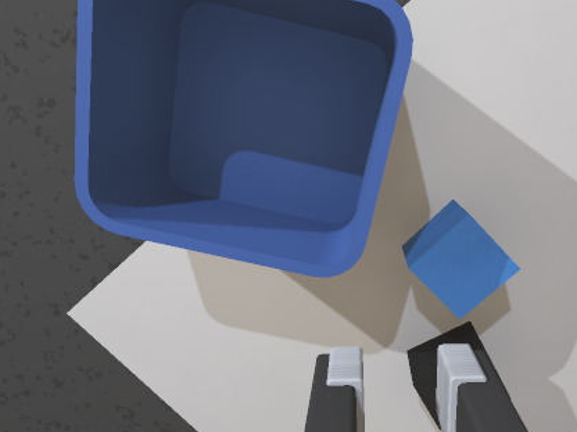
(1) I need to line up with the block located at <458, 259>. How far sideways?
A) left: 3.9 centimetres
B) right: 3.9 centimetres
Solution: B
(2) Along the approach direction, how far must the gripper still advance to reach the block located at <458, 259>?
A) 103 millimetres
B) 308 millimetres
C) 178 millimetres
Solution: A
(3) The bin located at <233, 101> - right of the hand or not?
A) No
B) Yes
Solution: A
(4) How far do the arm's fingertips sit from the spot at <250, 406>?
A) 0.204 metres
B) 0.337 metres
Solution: A
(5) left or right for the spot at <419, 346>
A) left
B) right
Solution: B
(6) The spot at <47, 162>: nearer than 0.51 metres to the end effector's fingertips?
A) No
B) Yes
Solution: B
